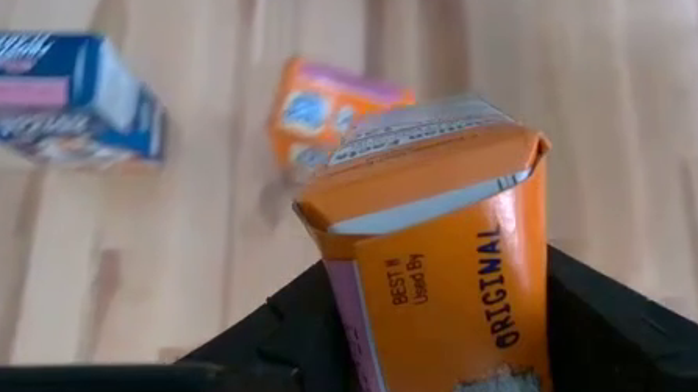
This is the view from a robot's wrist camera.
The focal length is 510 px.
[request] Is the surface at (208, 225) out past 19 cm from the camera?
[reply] Yes
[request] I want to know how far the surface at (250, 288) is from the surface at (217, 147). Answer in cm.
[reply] 10.5
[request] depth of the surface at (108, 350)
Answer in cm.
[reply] 35.2
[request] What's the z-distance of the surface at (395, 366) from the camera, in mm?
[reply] 75
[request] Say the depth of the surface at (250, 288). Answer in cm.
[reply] 36.4
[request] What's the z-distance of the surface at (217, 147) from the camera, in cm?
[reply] 38.3
